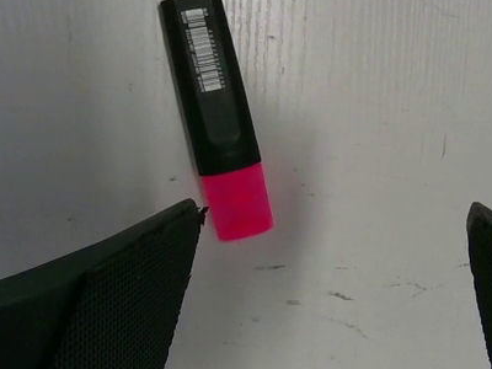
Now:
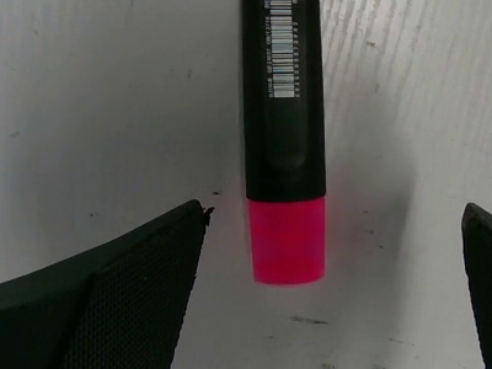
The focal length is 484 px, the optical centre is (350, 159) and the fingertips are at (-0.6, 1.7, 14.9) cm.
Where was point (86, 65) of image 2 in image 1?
[40, 96]
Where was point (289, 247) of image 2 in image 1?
[241, 207]
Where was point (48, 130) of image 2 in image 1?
[16, 156]
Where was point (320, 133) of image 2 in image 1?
[247, 112]
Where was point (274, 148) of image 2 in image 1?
[213, 131]
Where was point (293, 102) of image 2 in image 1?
[221, 92]
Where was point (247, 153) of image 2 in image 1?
[192, 139]
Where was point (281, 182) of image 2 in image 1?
[223, 157]
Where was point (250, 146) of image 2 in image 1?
[193, 134]
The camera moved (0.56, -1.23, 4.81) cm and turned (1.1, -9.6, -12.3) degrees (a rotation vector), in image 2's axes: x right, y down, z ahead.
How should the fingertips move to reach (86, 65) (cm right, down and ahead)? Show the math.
Match in image 1: (40, 96)
Lens distortion: small
With the camera's turn undone = (40, 96) rotated by (-1.1, 9.6, 12.3) degrees = (162, 59)
Parallax in x = 162 - 86 = 76 px
Pixels from centre = 162 - 350 = -188 px
Depth = (focal length · move right - pixels from centre · move ahead) / parallax = (484 · 0.56 - (-188) · 4.81) / 76 = (271.04 - (-904.28)) / 76 = 1175.32 / 76 = 15.5 cm
Right of the camera ≈ -8.6 cm
Down from the camera ≈ -3.1 cm
From the fingertips = (right, down, depth) - fingertips = (-8.6, -3.1, 15.5) - (-0.6, 1.7, 14.9) = (-8.0, -4.8, 0.6) cm
Between the fingers? no
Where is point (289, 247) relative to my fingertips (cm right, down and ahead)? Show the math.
Match in image 1: (241, 207)
Lens distortion: small
With the camera's turn undone = (241, 207) rotated by (-1.1, 9.6, 12.3) degrees = (315, 200)
Parallax in y = 200 - 247 = -47 px
Pixels from centre = 200 - 159 = 41 px
Depth = (focal length · move down - pixels from centre · move ahead) / parallax = (484 · (-1.23) - 41 · 4.81) / (-47) = (-595.32 - 197.21) / (-47) = -792.53 / (-47) = 16.9 cm
Right of the camera = (x - centre x) · depth / focal length = (289 - 350) · 16.9 / 484 = -2.1 cm
Down from the camera = (y - centre y) · depth / focal length = (247 - 159) · 16.9 / 484 = 3.1 cm
From the fingertips = (right, down, depth) - fingertips = (-2.1, 3.1, 16.9) - (-0.6, 1.7, 14.9) = (-1.5, 1.4, 2.0) cm
Between the fingers? no
